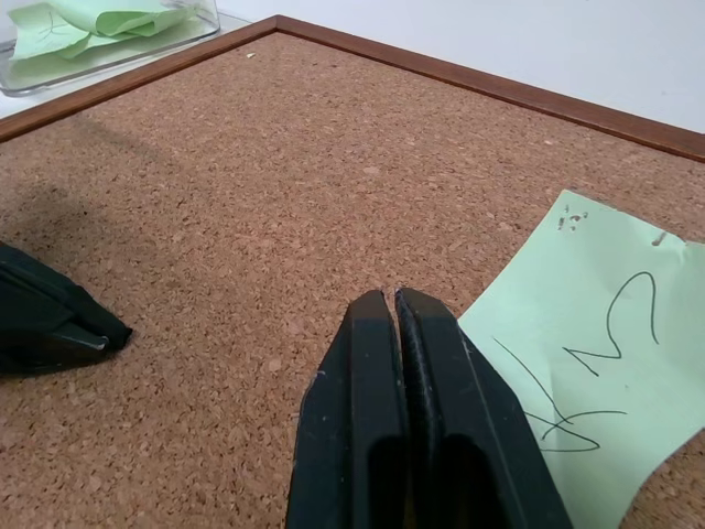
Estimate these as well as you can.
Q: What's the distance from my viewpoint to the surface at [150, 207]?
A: Its depth is about 15.4 centimetres.
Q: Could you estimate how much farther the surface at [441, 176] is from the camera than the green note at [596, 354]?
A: Looks like 5.5 centimetres.
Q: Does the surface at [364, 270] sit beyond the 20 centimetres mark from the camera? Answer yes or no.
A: No.
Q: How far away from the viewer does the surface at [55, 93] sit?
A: 24.3 centimetres or so.
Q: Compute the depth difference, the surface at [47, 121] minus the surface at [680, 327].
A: The gap is 9.1 centimetres.
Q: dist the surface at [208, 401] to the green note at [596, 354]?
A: That's roughly 9.5 centimetres.
